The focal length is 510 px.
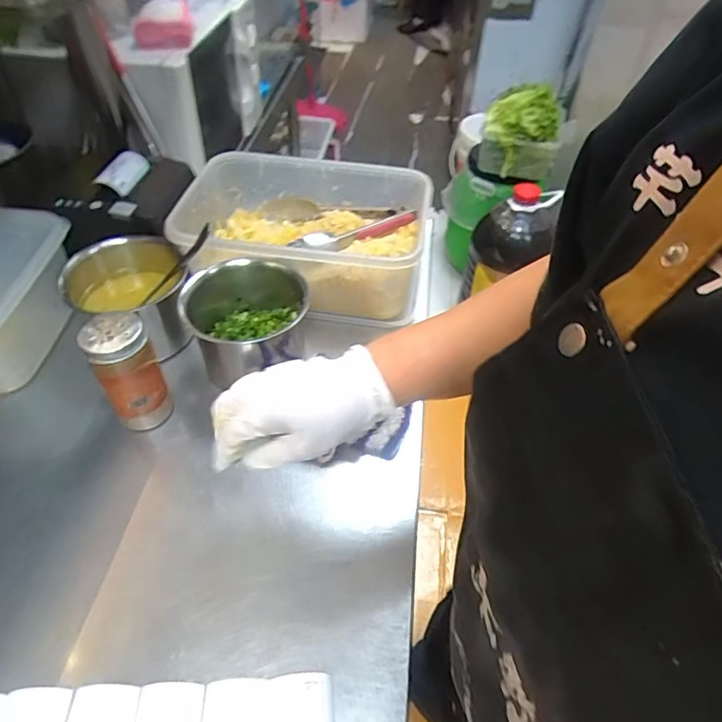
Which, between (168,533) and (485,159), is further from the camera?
(485,159)

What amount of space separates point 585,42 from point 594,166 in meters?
1.747

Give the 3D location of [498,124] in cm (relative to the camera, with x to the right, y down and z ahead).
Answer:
(41.2, -70.8, 153.7)

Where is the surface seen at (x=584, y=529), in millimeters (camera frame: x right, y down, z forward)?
(74, 56, 171)

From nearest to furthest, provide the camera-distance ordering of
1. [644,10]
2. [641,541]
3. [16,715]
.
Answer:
[641,541], [16,715], [644,10]

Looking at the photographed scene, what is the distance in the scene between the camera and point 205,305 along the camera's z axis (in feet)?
2.114

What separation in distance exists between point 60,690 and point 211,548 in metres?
0.144

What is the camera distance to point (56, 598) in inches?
17.58

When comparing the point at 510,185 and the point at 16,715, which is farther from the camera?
the point at 510,185

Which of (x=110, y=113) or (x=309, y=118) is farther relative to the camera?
(x=309, y=118)

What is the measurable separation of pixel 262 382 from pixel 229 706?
0.240 meters

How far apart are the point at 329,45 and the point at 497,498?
2.847 metres

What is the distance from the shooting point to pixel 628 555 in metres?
0.156

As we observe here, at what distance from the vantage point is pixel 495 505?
216mm

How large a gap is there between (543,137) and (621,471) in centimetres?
156.1

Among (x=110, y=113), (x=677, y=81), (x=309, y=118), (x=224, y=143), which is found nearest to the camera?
(x=677, y=81)

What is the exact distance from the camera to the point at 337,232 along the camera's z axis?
0.683 m

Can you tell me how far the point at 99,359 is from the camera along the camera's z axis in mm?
467

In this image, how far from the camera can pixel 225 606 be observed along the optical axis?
0.434m

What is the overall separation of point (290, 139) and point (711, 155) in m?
2.262

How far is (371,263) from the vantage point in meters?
0.580

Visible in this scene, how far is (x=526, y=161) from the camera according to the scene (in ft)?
5.138

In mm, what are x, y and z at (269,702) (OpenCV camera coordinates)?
(-68, 254, 382)
